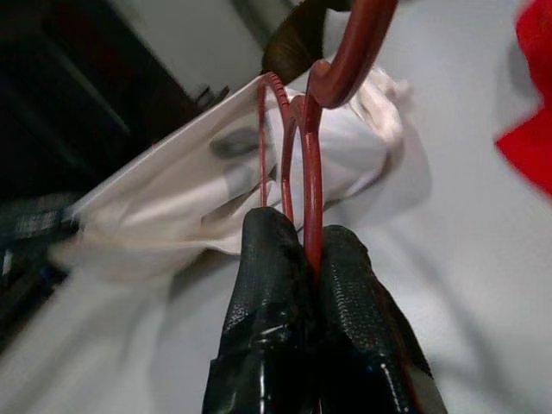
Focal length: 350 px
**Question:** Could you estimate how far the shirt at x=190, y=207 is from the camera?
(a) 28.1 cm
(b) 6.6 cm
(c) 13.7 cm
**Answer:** a

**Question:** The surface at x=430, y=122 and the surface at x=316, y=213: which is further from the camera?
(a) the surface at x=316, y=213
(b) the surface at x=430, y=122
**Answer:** b

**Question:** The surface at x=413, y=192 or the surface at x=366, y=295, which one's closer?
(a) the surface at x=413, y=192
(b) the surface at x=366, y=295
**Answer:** b

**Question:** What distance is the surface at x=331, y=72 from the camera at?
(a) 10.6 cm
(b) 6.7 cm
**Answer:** b

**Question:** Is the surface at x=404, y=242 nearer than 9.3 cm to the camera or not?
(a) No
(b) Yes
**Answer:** a

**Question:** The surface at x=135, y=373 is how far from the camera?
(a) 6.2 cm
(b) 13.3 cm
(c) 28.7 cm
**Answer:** c

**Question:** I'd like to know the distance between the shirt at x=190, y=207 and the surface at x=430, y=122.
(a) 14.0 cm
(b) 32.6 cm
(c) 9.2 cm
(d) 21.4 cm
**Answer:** d

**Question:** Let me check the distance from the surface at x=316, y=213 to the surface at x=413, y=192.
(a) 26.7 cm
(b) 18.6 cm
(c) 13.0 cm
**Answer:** b

